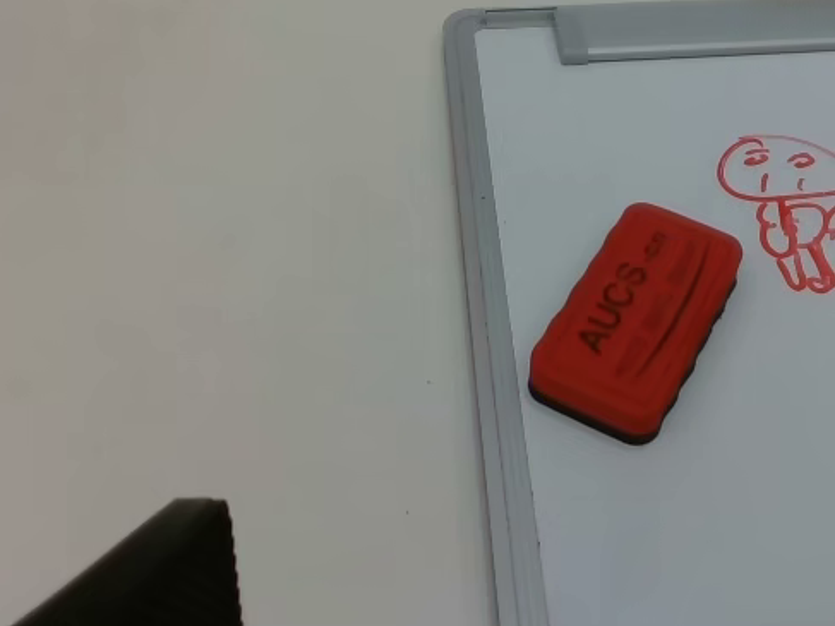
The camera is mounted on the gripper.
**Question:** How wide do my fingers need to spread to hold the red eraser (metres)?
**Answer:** Best guess: 0.058 meters.

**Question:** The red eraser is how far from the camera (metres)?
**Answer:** 0.430 meters, roughly.

